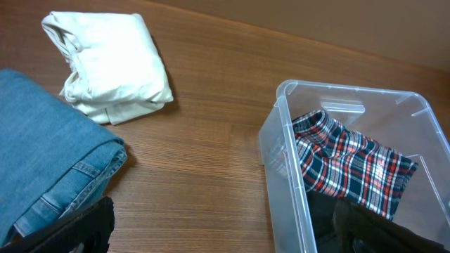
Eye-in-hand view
Q1. In this image, should the gripper shift left or right to widen the gap between itself and the white garment at (116, 88)?
A1. Right

Q2. State which way the container at (389, 114) must move sideways for it to be horizontally centred in the photo.
A2. Left

Q3. Does shifting the gripper rightward move it toward the plaid garment at (354, 169)?
A3. Yes

